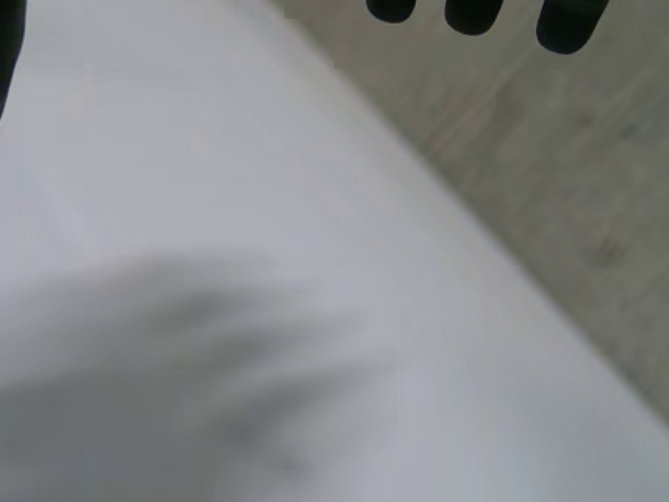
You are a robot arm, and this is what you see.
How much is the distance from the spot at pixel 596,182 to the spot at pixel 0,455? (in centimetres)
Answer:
60.9 centimetres
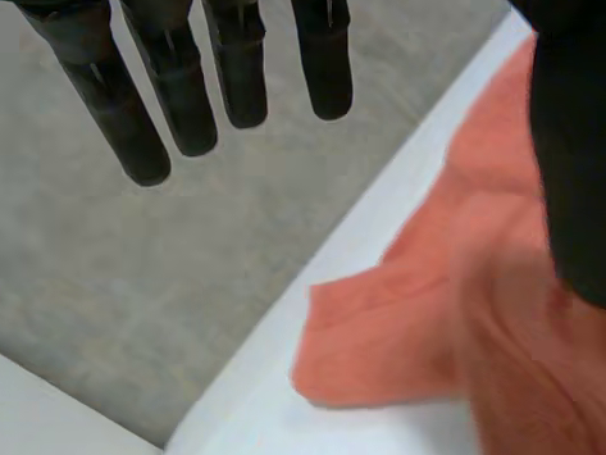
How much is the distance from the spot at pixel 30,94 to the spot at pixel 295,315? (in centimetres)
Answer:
39.9 centimetres
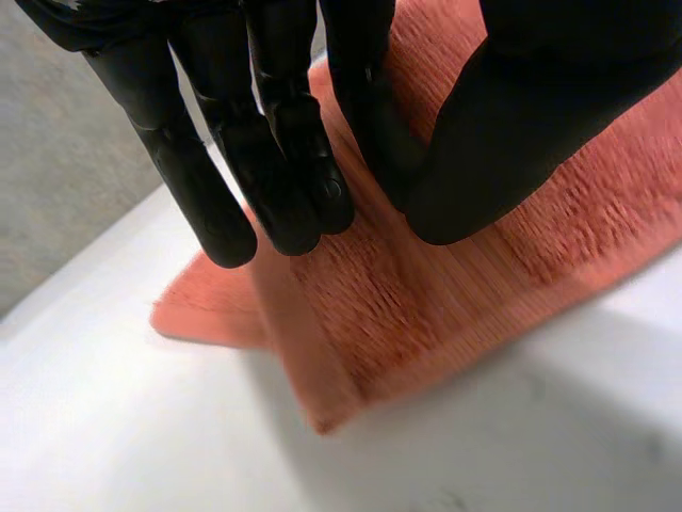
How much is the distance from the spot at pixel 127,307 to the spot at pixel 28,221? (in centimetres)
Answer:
34.5 centimetres
